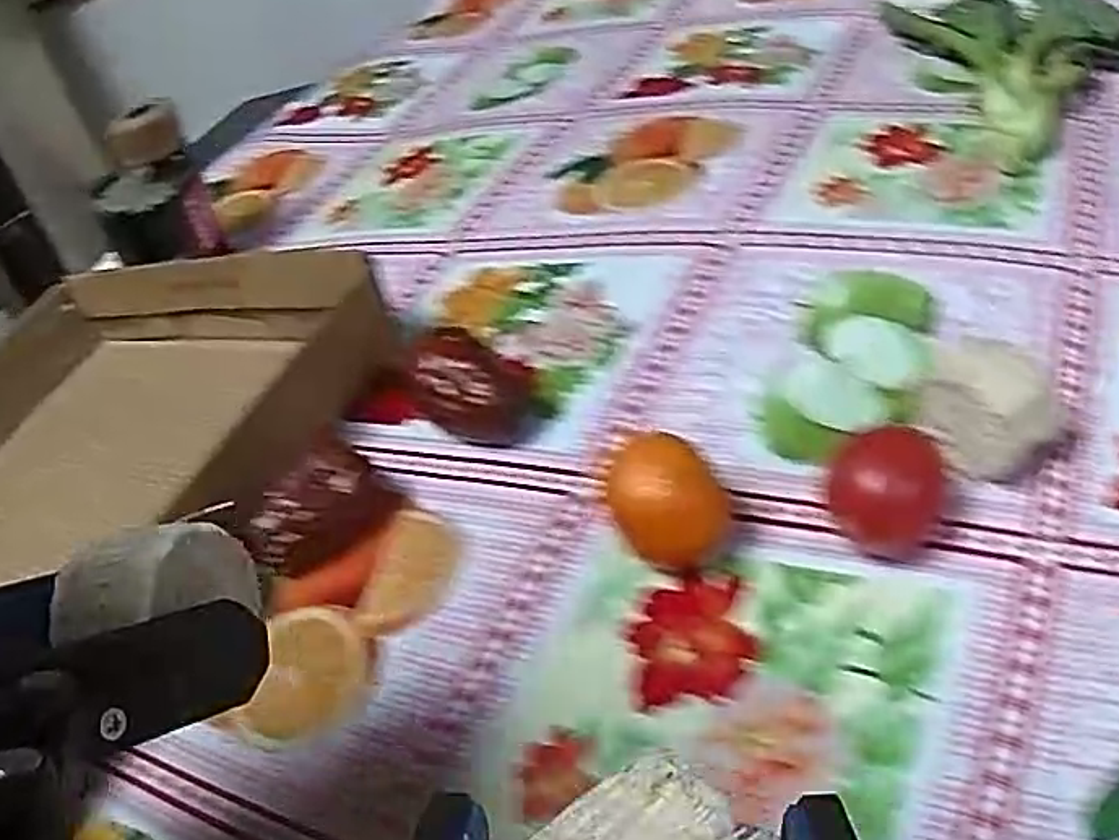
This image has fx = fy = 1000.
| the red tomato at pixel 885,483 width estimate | 0.03 m |
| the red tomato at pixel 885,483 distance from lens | 0.22 m |
